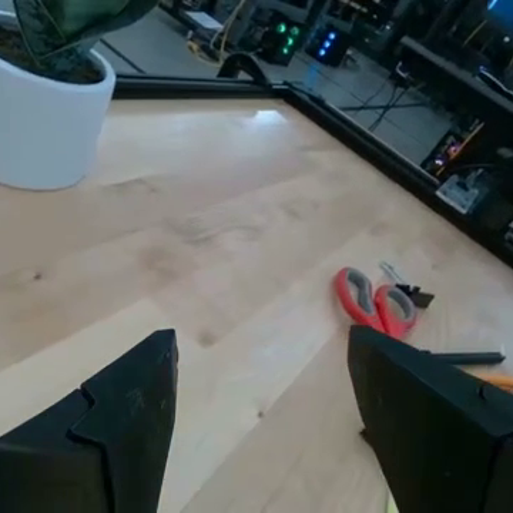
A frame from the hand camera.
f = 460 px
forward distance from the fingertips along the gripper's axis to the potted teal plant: 16.4 centimeters
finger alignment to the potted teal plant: left by 11.1 centimeters and up by 6.1 centimeters
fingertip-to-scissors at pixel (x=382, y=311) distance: 26.7 centimeters
